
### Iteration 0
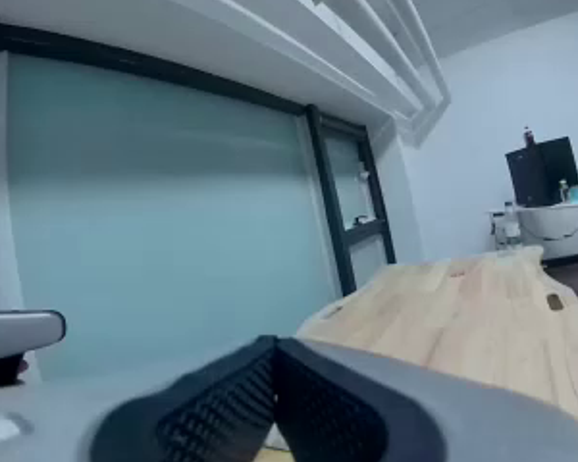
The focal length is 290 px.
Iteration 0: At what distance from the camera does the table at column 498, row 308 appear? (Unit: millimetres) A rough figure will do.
709 millimetres, roughly.

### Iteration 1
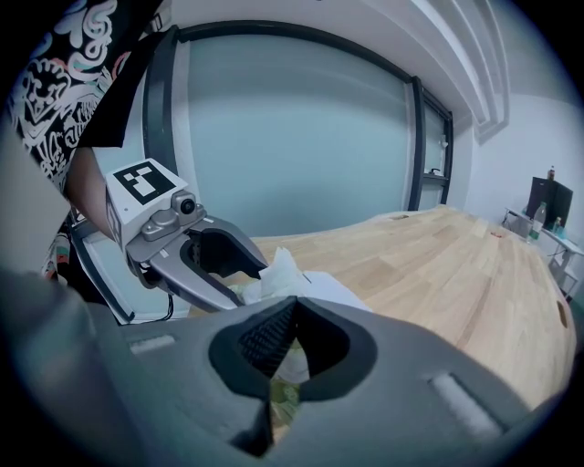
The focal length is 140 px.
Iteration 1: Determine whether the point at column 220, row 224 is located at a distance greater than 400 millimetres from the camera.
no
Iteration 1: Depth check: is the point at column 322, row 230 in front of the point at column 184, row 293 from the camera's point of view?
no
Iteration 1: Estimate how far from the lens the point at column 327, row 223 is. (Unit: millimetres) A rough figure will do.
Around 904 millimetres.
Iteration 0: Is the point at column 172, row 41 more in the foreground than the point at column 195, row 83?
yes
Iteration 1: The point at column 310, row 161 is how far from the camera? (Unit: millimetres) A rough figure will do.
Close to 716 millimetres.
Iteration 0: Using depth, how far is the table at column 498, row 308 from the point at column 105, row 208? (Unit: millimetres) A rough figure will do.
About 1200 millimetres.
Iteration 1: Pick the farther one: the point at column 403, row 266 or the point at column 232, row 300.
The point at column 403, row 266, I'd say.
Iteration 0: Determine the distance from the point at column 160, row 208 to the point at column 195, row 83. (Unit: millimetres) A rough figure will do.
Just about 576 millimetres.
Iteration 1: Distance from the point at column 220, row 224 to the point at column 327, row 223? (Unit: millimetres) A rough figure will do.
roughly 801 millimetres
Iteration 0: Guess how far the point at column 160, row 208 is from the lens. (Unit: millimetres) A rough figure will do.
I'd estimate 998 millimetres.
